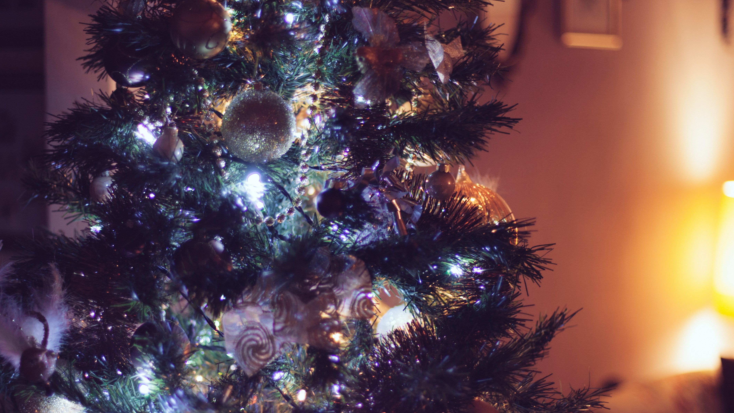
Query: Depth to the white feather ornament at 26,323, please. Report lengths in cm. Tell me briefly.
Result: The white feather ornament at 26,323 appears at a camera distance of 84.4 centimeters.
